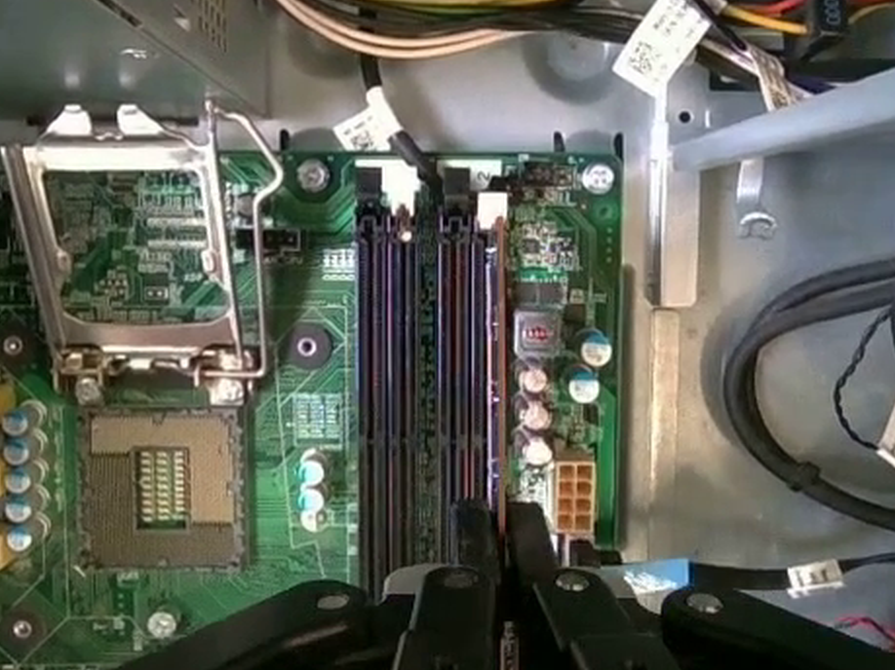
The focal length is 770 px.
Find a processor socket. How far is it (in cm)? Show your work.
Location: (164, 483)
Edge pixels: (82, 488), (242, 488)
Apparent size = 242 − 82 = 160 px
Real size ≈ 4.1 cm
Depth = focal length × real size / apparent size = 770 × 4.1 / 160 = 19.7 cm
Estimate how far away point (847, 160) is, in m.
0.211
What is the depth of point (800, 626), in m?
0.097
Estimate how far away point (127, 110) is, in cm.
16.4
